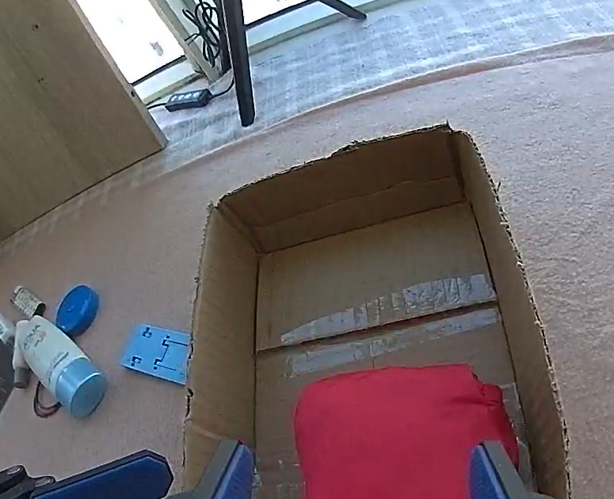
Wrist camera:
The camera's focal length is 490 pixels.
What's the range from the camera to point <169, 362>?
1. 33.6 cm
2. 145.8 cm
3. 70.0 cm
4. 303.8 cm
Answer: 1
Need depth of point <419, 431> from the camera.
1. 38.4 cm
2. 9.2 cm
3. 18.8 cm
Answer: 3
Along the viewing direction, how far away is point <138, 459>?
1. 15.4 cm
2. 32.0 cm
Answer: 1
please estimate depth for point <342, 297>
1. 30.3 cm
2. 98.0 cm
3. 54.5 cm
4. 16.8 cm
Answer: 1
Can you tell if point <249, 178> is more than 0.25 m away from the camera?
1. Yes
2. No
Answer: 1
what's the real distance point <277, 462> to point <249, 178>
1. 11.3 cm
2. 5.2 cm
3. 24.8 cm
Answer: 3
